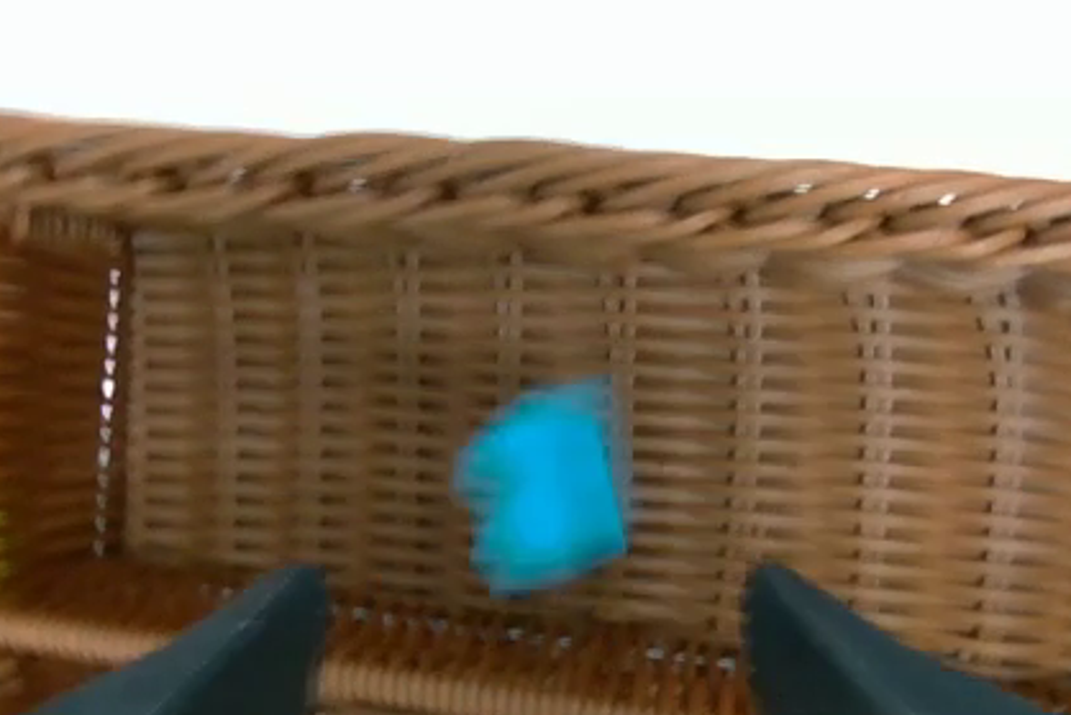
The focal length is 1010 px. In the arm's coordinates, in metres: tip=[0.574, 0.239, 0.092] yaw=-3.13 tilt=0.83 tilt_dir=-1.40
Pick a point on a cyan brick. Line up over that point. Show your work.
Cyan brick: pixel (544, 485)
Where the gripper would land: (588, 524)
Error right in the picture ≈ -0.010 m
Error up in the picture ≈ 0.009 m
Picture right, in the arm's axes = (cos(yaw), sin(yaw)) = (cos(-3.13), sin(-3.13)) = (-1.000, -0.012)
Picture up, in the arm's axes = (-sin(yaw), cos(yaw)) = (0.012, -1.000)
Move = error right × picture right + error up × picture up = -0.010 × (-1.000, -0.012) + 0.009 × (0.012, -1.000) = (0.010, -0.009) m
Target = tip + move = (0.574, 0.239) + (0.010, -0.009) = (0.584, 0.230) m
Length of the move = √(0.010² + (-0.009)²) = 0.013 m
Lined up already (within 0.02 m)? 0.013 < 0.02, so yes
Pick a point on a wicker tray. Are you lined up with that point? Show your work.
Wicker tray: pixel (557, 196)
Where the gripper would land: (588, 524)
Error right in the picture ≈ -0.002 m
Error up in the picture ≈ 0.064 m
Picture right, in the arm's axes = (cos(yaw), sin(yaw)) = (cos(-3.13), sin(-3.13)) = (-1.000, -0.012)
Picture up, in the arm's axes = (-sin(yaw), cos(yaw)) = (0.012, -1.000)
Move = error right × picture right + error up × picture up = -0.002 × (-1.000, -0.012) + 0.064 × (0.012, -1.000) = (0.003, -0.064) m
Target = tip + move = (0.574, 0.239) + (0.003, -0.064) = (0.577, 0.175) m
Length of the move = √(0.003² + (-0.064)²) = 0.064 m
Lined up (within 0.02 m)? 0.064 ≥ 0.02, so no
